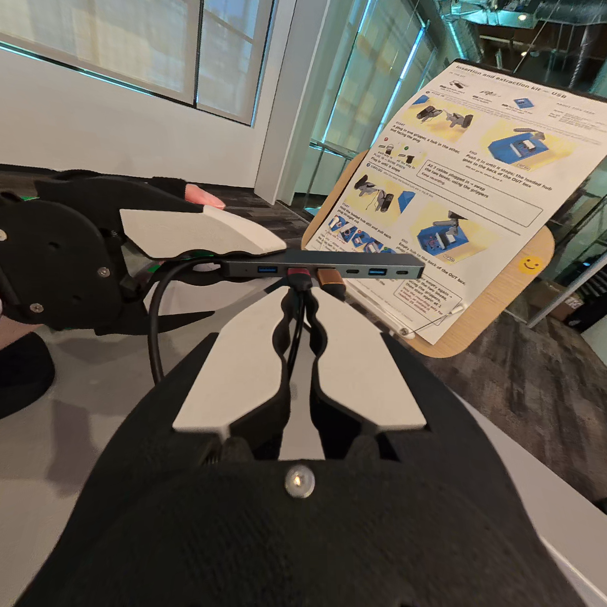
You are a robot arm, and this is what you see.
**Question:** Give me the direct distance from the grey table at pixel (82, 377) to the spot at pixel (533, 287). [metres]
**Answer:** 5.952 metres

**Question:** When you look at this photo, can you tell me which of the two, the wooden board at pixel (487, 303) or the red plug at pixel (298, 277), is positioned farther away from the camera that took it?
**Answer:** the wooden board

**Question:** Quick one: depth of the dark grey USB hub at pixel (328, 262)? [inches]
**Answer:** 6.5 inches

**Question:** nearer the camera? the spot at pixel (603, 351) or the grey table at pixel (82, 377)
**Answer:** the grey table at pixel (82, 377)

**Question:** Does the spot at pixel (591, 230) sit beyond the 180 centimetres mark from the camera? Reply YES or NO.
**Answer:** YES

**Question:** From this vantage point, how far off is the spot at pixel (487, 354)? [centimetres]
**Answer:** 224.6 centimetres

